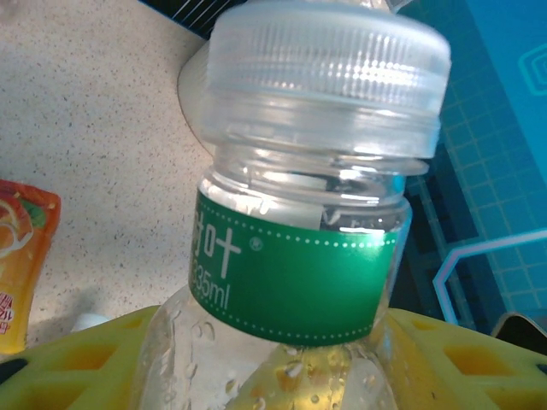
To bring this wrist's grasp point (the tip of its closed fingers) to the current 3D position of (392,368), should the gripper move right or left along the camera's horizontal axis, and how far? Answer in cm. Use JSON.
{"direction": "right", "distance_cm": 2.7}

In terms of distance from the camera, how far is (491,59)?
0.556m

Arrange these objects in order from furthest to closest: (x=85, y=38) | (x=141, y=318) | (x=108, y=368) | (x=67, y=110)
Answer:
(x=85, y=38) > (x=67, y=110) > (x=141, y=318) > (x=108, y=368)

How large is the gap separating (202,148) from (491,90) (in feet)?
1.612

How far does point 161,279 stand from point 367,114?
37.2 cm

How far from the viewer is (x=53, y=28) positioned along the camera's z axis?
0.386m

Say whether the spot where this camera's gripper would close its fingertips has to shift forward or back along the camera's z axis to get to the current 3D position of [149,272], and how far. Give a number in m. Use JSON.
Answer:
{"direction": "forward", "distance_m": 0.291}

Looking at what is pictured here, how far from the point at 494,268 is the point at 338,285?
0.591 metres

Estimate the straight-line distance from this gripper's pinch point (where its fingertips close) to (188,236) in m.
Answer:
0.371

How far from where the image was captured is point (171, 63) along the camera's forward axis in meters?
0.530

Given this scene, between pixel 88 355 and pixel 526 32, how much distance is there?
71.1cm

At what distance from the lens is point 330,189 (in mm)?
73

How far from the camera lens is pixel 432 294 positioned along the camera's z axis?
594 mm

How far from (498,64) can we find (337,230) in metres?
0.647

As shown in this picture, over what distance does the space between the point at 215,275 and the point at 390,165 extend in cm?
4.7

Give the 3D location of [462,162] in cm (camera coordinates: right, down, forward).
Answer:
(32.9, -7.3, 57.5)

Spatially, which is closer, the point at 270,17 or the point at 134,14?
the point at 270,17

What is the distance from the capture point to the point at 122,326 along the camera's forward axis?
0.078 metres

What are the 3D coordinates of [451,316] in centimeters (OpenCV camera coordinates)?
(31.0, 19.5, 57.3)

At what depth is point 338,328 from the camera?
7.4 centimetres

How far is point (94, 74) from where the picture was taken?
410mm

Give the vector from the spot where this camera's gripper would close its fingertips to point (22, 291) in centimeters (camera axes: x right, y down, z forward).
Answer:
(-18.2, 2.9, 14.4)

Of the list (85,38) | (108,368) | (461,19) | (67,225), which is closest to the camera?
(108,368)

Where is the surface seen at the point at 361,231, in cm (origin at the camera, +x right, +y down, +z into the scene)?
(1.9, 0.6, 7.2)

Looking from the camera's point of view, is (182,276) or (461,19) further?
(461,19)

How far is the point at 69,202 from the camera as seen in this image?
13.30 inches

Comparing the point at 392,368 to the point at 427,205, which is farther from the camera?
the point at 427,205
